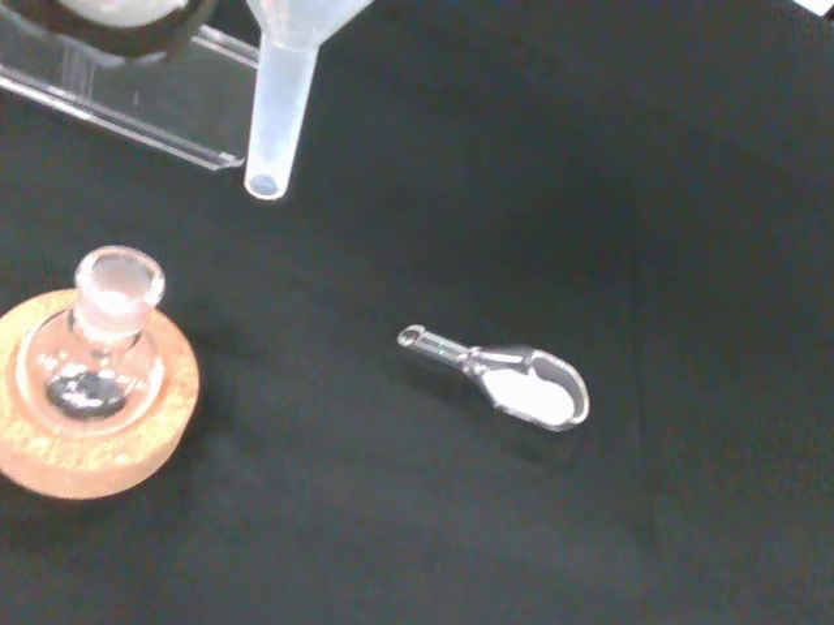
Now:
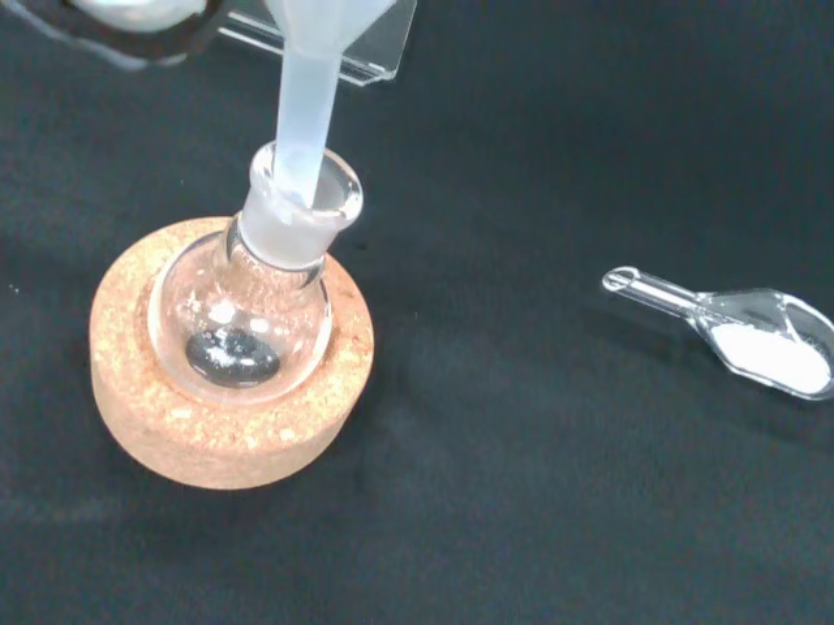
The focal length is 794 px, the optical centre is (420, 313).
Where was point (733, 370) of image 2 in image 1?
[496, 407]
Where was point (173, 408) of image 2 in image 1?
[34, 438]
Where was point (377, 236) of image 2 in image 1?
[217, 299]
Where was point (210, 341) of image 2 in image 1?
[65, 388]
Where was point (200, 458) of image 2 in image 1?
[54, 476]
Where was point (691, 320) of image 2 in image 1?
[465, 369]
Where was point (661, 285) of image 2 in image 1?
[442, 341]
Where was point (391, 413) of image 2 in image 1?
[216, 441]
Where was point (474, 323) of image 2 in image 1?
[292, 369]
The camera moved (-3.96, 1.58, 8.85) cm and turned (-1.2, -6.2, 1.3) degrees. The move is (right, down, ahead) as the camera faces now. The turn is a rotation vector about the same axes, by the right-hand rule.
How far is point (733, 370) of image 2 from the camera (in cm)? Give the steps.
Match in image 1: (496, 407)
Lens distortion: small
Without the rotation = (496, 407) rotated by (1.2, 6.2, -1.3) degrees = (586, 389)
Disparity in x = 586 − 733 = -147 px
Pixels from centre = 586 − 420 = 166 px
Depth = (focal length × move right − pixels from centre × move ahead) / disparity = (794 × (-3.96) − 166 × 8.85) / (-147) = (-3144.24 − 1469.1) / (-147) = -4613.34 / (-147) = 31.4 cm
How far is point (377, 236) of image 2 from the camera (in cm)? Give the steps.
Match in image 1: (217, 299)
Lens distortion: small
Without the rotation = (217, 299) rotated by (1.2, 6.2, -1.3) degrees = (306, 286)
Disparity in x = 306 − 377 = -71 px
Pixels from centre = 306 − 420 = -114 px
Depth = (focal length × move right − pixels from centre × move ahead) / disparity = (794 × (-3.96) − (-114) × 8.85) / (-71) = (-3144.24 − (-1008.9)) / (-71) = -2135.34 / (-71) = 30.1 cm
